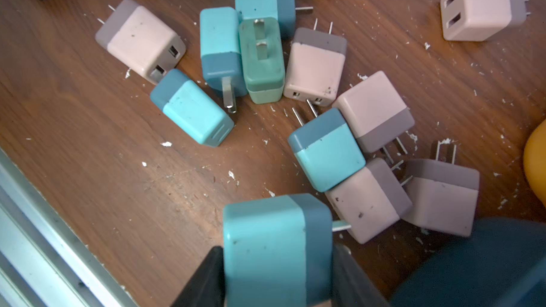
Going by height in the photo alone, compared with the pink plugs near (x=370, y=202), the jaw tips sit lower.
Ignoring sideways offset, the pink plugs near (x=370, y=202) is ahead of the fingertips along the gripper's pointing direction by 5 centimeters.
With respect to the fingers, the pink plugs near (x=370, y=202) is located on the right.
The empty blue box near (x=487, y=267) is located 13 centimeters from the end effector's fingertips.
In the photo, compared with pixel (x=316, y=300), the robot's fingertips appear higher.
